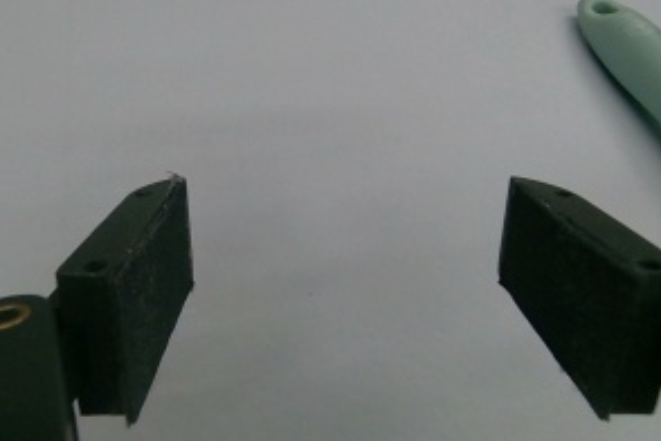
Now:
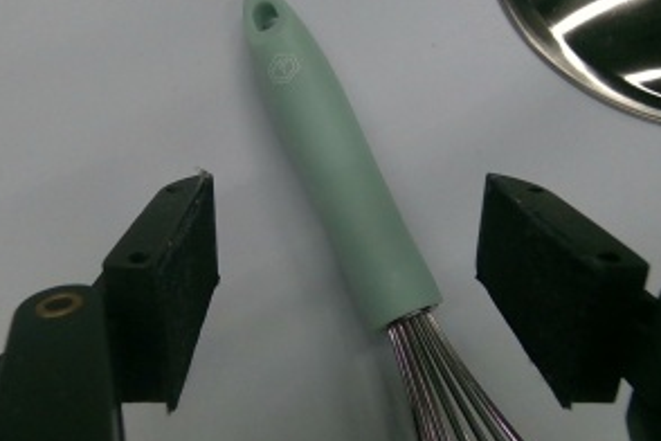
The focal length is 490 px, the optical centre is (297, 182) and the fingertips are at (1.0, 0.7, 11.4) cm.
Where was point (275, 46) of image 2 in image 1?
[622, 20]
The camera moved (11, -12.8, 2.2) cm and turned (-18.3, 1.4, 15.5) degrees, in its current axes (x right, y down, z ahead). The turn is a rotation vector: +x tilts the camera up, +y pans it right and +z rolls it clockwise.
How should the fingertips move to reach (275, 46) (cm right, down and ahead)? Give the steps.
Match in image 1: (622, 20)
Lens distortion: small
With the camera's turn undone = (622, 20) rotated by (18.3, -1.4, -15.5) degrees = (584, -280)
Parallax in y = -280 - 46 = -326 px
Pixels from centre = -280 - 182 = -462 px
Depth = (focal length · move down - pixels from centre · move ahead) / parallax = (490 · (-12.8) - (-462) · 2.2) / (-326) = (-6272 - (-1016.4)) / (-326) = -5255.6 / (-326) = 16.1 cm
Right of the camera = (x - centre x) · depth / focal length = (275 - 297) · 16.1 / 490 = -0.7 cm
Down from the camera = (y - centre y) · depth / focal length = (46 - 182) · 16.1 / 490 = -4.5 cm
Offset = (right, down, depth) - fingertips = (-0.7, -4.5, 16.1) - (1.0, 0.7, 11.4) = (-1.7, -5.2, 4.7) cm
Between the fingers? no
